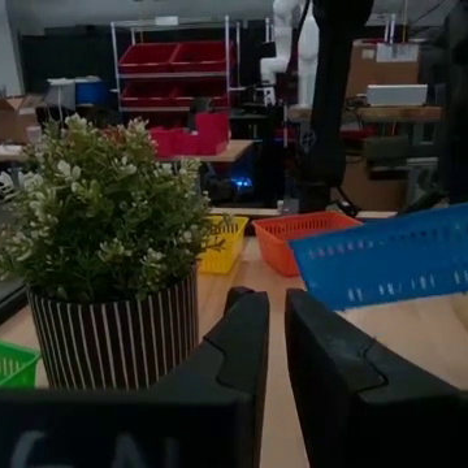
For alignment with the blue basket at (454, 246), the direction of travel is right.
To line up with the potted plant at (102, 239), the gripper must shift left.
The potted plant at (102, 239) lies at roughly 27.4 centimeters from the camera.
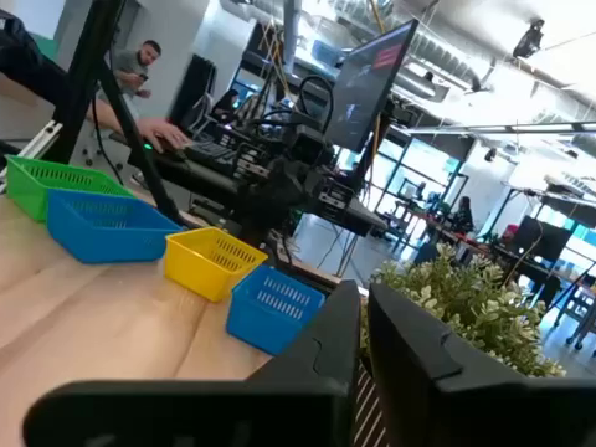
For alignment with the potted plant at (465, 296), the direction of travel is right.
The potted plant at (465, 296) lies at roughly 31.3 centimeters from the camera.
